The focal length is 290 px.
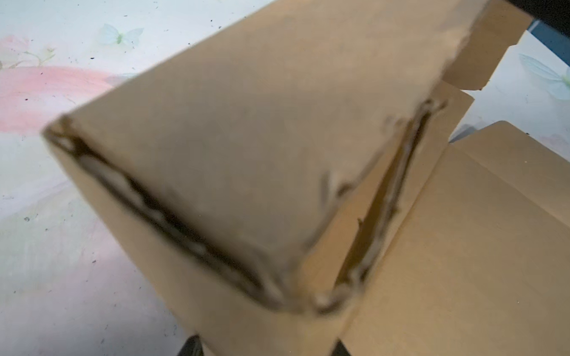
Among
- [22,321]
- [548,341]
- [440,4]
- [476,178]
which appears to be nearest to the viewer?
[440,4]

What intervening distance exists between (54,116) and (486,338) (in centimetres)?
34.6

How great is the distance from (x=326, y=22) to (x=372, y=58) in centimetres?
1.8

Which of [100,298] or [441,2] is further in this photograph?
[100,298]

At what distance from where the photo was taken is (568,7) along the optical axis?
0.264 ft

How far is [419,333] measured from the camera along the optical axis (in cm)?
18.7

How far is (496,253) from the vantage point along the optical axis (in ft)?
0.752

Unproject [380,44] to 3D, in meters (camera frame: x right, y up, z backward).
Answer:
(0.020, 0.026, -0.062)

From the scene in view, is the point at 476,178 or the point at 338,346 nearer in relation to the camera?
the point at 338,346

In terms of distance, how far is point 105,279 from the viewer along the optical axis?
0.167 meters

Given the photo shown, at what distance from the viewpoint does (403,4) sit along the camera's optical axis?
0.071 m

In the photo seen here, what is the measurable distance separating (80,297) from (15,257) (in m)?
0.048

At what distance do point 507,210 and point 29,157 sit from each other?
37.6cm

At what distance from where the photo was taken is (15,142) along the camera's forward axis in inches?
7.77

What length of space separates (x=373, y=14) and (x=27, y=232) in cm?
22.2

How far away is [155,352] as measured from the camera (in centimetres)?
15.5

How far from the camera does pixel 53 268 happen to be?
0.163 meters

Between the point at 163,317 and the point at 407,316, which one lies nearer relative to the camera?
the point at 163,317

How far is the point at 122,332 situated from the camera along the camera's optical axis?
0.156 meters

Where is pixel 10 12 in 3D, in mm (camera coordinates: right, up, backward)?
(-284, 161, -270)

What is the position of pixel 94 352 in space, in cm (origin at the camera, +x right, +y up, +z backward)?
(-10.4, -8.9, -14.8)

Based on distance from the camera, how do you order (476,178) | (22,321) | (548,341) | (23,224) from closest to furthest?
(22,321)
(23,224)
(548,341)
(476,178)

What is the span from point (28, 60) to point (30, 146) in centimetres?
10.0
